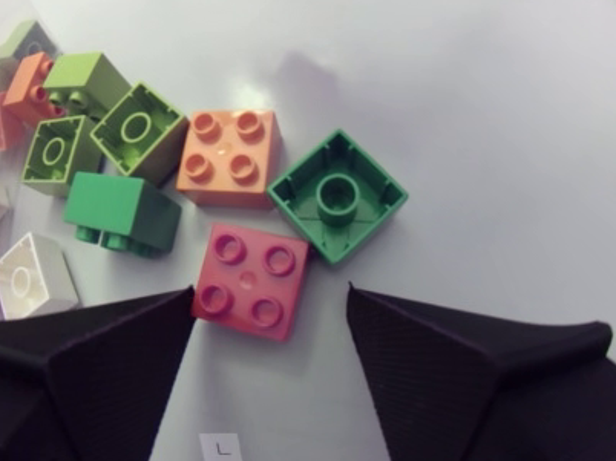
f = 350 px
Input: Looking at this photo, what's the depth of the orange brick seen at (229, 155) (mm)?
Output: 118 mm
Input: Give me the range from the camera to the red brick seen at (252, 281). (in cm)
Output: 10.4 cm
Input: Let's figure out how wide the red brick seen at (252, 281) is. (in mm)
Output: 32 mm
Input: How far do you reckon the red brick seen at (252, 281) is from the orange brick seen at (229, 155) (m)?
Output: 0.043 m
